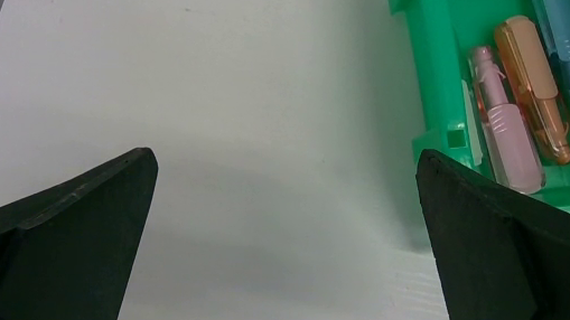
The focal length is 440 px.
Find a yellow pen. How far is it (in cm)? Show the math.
Pixel: (530, 76)
Endpoints: (509, 19), (562, 163)
Span in pixels = √((562 − 509)² + (163 − 19)²) = 153 px
True span ≈ 8.3 cm
Distance = focal length × true span / span in pixels = 440 × 8.3 / 153 = 23.9 cm
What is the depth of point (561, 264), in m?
0.067
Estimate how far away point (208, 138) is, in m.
0.260
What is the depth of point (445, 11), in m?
0.184
